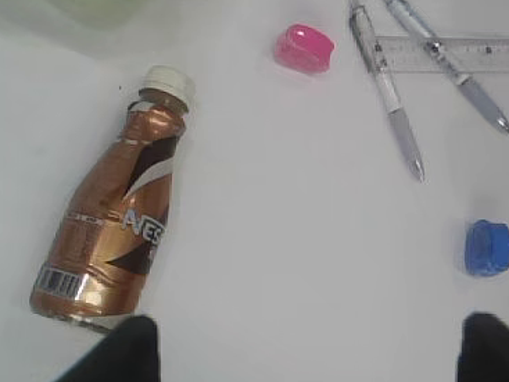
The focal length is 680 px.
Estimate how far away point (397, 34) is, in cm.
52.5
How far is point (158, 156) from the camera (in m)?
0.413
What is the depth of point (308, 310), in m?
0.469
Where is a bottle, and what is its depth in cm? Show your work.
Location: (118, 220)
Edges: (76, 320), (170, 82)
Size in the image = sqrt((170 - 76)^2 + (320 - 82)^2) = 256 px
Physical size ≈ 15.3 cm
Distance = focal length * physical size / size in the image = 680 * 15.3 / 256 = 40.6 cm
